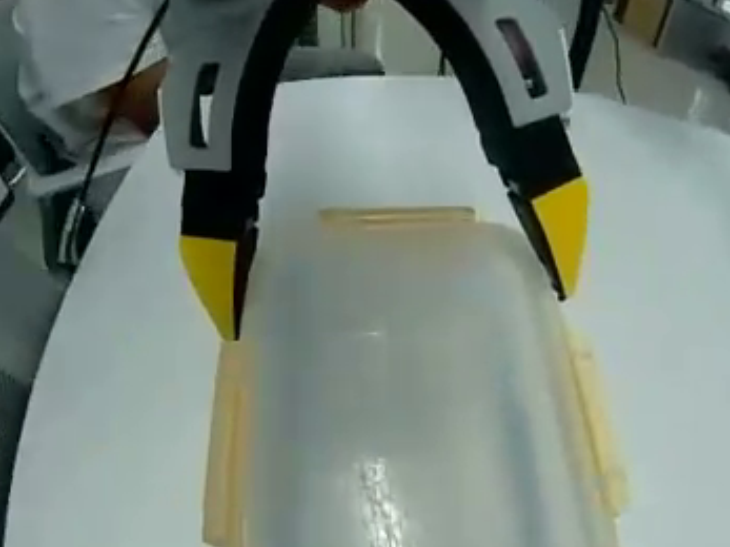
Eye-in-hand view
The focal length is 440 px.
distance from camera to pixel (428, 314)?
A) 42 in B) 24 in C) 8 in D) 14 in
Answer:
C
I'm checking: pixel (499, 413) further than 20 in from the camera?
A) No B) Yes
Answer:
A
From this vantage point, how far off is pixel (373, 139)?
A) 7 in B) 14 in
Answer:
B
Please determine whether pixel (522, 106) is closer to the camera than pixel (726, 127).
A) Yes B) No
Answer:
A
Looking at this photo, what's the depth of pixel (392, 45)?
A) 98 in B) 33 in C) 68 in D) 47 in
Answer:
A
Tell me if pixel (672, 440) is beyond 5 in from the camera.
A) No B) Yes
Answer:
B
